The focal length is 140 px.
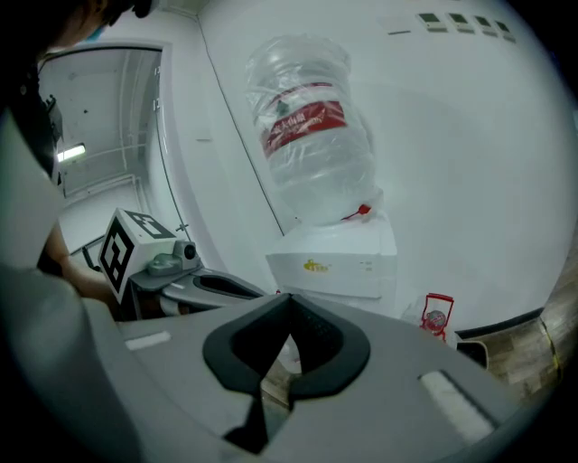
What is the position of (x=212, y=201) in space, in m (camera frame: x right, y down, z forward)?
(-0.423, -0.154, 0.671)

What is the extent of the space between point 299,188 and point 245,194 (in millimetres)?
506

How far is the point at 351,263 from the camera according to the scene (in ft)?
0.734

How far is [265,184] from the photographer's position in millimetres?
588

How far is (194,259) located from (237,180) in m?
0.642

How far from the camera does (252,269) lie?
83.4cm

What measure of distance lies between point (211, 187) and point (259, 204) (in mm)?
298

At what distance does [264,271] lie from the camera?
2.898ft

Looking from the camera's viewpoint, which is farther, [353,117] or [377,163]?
[377,163]

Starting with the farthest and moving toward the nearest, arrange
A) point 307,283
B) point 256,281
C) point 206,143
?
point 256,281 > point 206,143 > point 307,283

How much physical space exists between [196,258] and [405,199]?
532 millimetres

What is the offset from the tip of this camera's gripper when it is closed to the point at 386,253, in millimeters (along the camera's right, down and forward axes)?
(160, -15, 83)

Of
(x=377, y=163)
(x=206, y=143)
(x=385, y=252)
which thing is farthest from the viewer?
(x=206, y=143)

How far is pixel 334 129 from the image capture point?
20.1 centimetres

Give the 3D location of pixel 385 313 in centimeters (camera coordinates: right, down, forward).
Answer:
(19.9, 17.7, 22.8)

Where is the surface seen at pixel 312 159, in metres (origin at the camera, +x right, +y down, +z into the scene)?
(0.039, -0.124, 0.225)

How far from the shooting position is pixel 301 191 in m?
0.268

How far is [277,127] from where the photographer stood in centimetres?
22.2

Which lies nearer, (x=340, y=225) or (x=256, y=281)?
(x=340, y=225)

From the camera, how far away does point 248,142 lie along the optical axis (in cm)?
54.7

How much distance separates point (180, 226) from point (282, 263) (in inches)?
25.18

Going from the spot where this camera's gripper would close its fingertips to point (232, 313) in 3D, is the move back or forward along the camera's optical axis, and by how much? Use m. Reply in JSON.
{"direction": "back", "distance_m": 0.038}

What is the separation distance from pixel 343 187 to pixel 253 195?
50.9cm

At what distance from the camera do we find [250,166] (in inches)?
23.42

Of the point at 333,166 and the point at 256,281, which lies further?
the point at 256,281

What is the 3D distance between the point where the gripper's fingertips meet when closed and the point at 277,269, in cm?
24.2

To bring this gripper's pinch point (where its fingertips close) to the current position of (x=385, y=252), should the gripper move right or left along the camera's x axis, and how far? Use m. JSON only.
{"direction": "right", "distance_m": 0.158}
